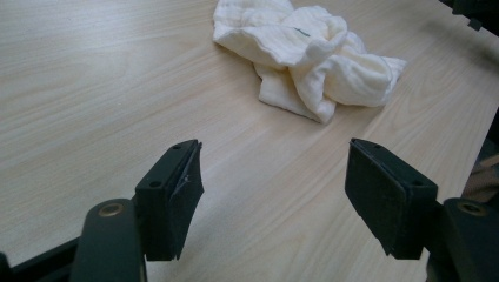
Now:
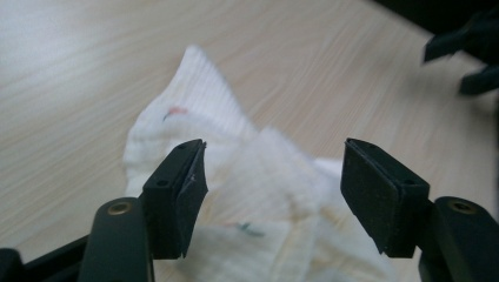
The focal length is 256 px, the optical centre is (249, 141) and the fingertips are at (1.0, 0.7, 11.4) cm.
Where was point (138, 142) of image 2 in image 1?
[225, 6]
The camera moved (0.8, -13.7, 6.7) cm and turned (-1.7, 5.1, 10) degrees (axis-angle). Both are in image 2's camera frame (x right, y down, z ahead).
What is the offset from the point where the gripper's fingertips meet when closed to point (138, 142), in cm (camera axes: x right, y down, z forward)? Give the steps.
Same point in image 1: (225, 6)
Lens distortion: small
With the camera's turn undone = (225, 6) rotated by (1.7, -5.1, -10) degrees = (177, 2)
Disparity in y = 2 − 142 = -140 px
Pixels from centre = 2 − 141 = -139 px
Depth = (focal length × move down − pixels from centre × move ahead) ÷ disparity = (256 × (-13.7) − (-139) × 6.7) ÷ (-140) = (-3507.2 − (-931.3)) ÷ (-140) = -2575.9 ÷ (-140) = 18.4 cm
Right of the camera = (x − centre x) × depth ÷ focal length = (138 − 249) × 18.4 ÷ 256 = -8.0 cm
Down from the camera = (y − centre y) × depth ÷ focal length = (142 − 141) × 18.4 ÷ 256 = 0.1 cm
From the fingertips = (right, down, depth) − fingertips = (-8.0, 0.1, 18.4) − (1.0, 0.7, 11.4) = (-9.0, -0.6, 7.0) cm
Between the fingers? no
